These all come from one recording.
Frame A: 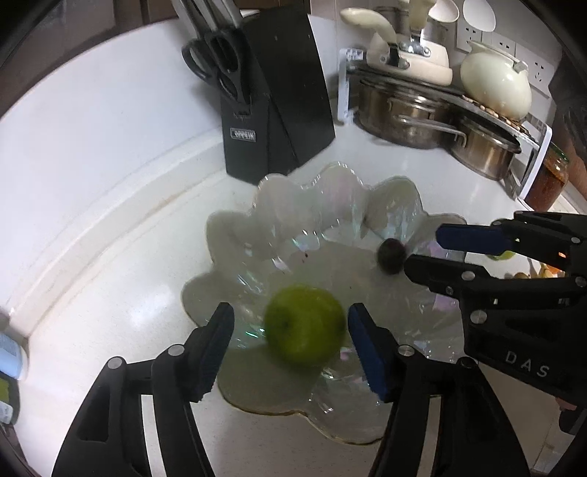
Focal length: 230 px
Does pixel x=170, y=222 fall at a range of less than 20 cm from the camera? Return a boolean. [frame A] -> False
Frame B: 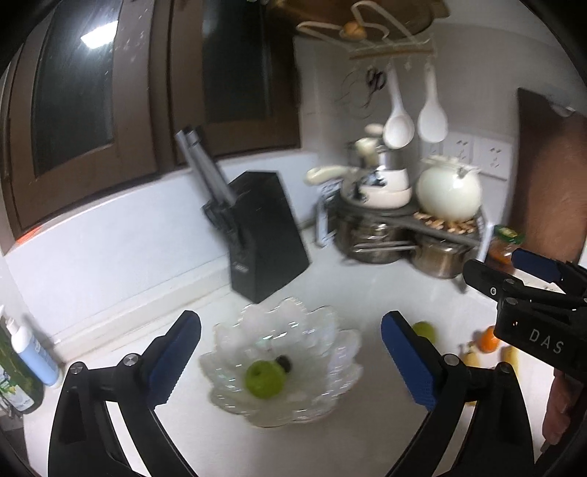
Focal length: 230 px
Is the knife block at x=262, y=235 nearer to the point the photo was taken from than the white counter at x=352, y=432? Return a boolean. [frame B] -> False
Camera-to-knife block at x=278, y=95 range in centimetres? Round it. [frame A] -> 20
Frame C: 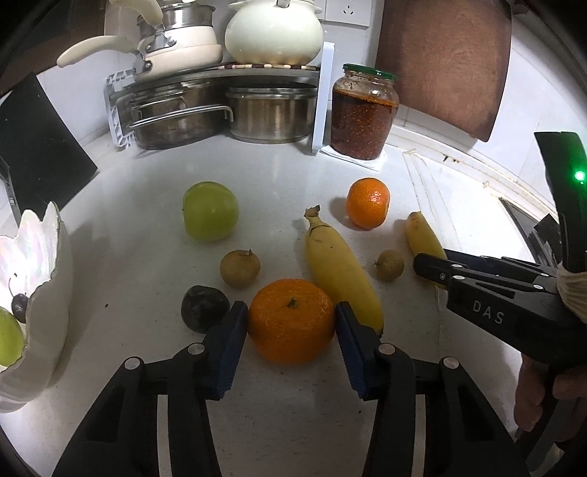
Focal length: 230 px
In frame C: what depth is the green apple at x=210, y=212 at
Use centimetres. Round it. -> 15
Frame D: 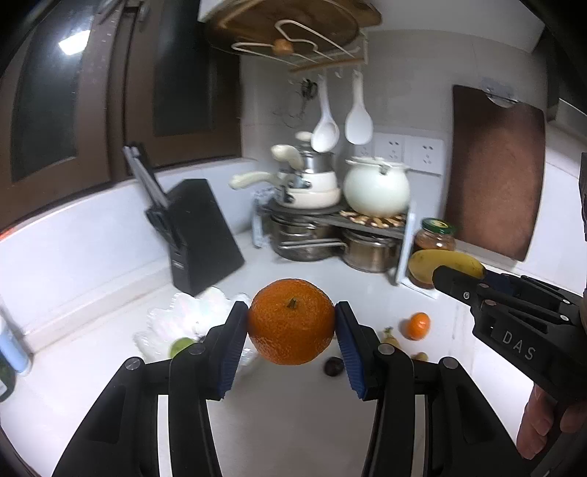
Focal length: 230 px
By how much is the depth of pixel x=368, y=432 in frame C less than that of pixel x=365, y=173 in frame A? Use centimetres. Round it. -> 20
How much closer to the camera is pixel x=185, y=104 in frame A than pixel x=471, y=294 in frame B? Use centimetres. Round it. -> 14
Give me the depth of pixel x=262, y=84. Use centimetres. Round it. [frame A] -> 18
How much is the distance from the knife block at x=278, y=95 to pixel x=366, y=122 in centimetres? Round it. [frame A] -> 25
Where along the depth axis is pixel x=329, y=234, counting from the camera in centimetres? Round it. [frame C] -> 16
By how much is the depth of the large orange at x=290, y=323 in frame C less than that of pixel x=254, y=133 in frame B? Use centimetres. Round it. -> 39
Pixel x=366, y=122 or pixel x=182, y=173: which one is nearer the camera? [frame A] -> pixel x=182, y=173
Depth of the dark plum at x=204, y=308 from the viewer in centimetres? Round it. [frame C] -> 12
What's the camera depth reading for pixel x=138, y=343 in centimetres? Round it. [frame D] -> 24
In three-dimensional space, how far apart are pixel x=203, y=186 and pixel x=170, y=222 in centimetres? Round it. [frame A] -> 7
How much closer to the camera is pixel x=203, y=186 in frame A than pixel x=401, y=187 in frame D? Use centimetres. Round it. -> 14
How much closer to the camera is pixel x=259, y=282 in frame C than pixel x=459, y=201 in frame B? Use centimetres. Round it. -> 19
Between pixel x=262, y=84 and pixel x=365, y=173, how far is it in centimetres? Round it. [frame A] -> 18
